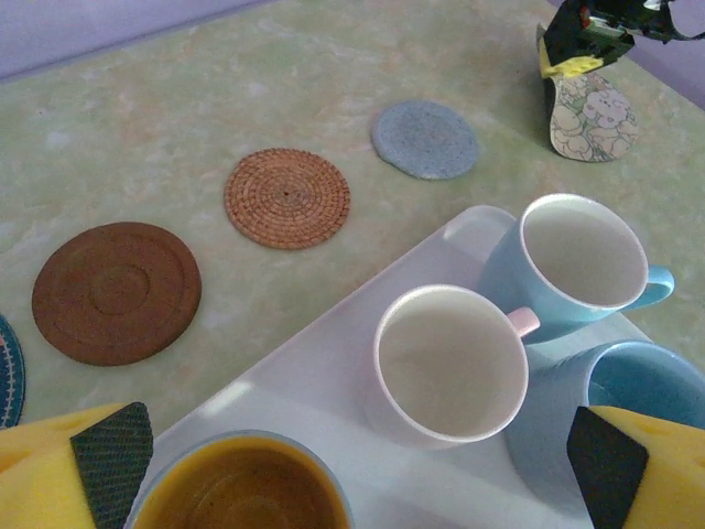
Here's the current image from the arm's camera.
When the cup is moved to the tray at <320, 375>, is the motion up or down in the image?
(A) up
(B) down
(A)
Which way, right or left, must a person slide the cup in this image to put it in line with the gripper?
(A) right
(B) left
(A)
With the gripper held still, toward which side of the image should the tray at <320, 375> be moved to come in line with it?
(A) left
(B) right
(B)
